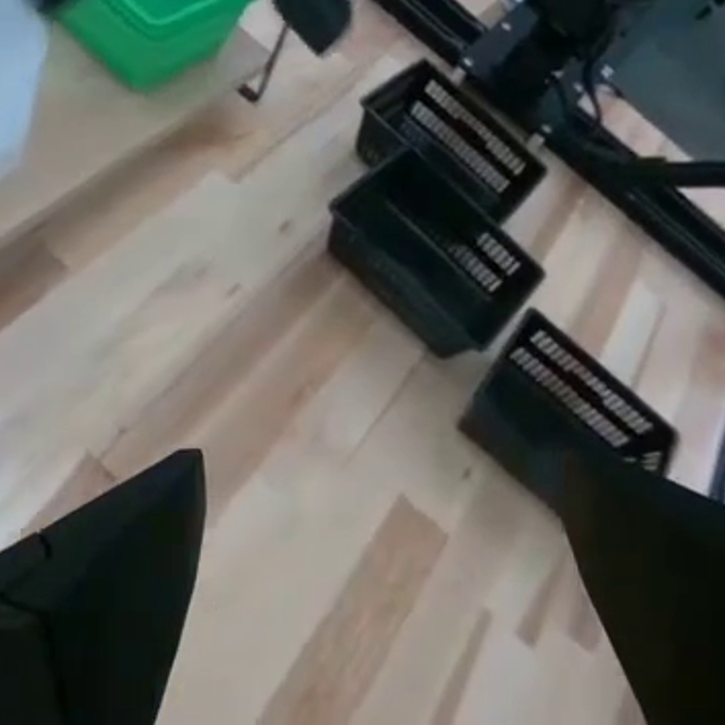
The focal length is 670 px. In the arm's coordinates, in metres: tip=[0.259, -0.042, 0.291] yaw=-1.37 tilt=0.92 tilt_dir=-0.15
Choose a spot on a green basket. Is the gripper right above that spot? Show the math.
Green basket: pixel (154, 29)
Where the gripper would land: (105, 644)
Offset right in the image ≈ -0.040 m, after correcting for the viewing angle (in raw pixels, the point is right of the landing spot)
Offset up in the image ≈ 0.341 m
Image right, in the arm's axes = (cos(yaw), sin(yaw)) = (cos(-1.37), sin(-1.37)) = (0.199, -0.980)
Image up, in the arm's axes = (-sin(yaw), cos(yaw)) = (0.980, 0.199)
Move = offset right * image right + offset up * image up = -0.040 * (0.199, -0.980) + 0.341 * (0.980, 0.199) = (0.326, 0.107) m
Goal = tip + move = (0.259, -0.042) + (0.326, 0.107) = (0.585, 0.065) m
Distance to move = sqrt(0.326^2 + 0.107^2) = 0.343 m
Lined up (within 0.02 m)? 0.343 >= 0.02, so no
